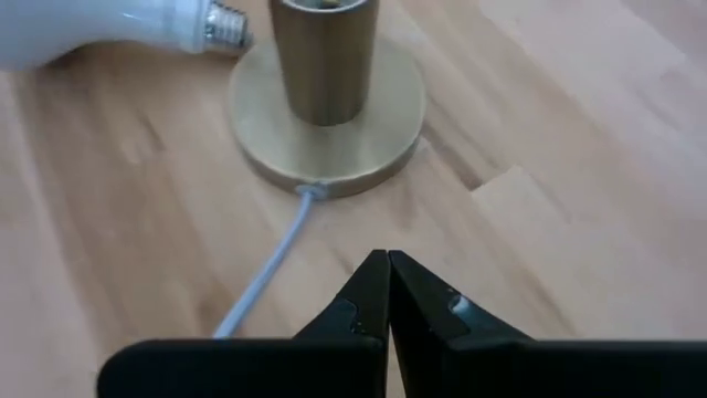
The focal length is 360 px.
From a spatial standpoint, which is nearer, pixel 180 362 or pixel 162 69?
pixel 180 362

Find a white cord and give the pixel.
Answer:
[260, 281]

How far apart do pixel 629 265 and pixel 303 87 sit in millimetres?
164

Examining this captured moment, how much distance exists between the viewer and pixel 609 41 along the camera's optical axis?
21.7cm

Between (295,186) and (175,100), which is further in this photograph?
(175,100)

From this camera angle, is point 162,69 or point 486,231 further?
point 162,69

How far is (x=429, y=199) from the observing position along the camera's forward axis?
0.555ft

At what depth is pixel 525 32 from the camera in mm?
217

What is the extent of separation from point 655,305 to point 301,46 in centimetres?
18.2

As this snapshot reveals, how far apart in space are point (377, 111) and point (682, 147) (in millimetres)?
164

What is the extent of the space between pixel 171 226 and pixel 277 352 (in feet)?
0.483

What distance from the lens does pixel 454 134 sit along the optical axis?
0.185 meters

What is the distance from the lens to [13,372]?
0.134 m

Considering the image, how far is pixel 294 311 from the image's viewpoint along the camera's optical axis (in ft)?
0.481

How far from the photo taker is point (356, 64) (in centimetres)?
13.9

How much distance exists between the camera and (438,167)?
176 millimetres

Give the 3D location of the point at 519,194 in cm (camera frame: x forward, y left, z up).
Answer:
(17.2, -7.8, 0.3)

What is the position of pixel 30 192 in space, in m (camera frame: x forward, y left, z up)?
(0.163, 0.152, 0.003)
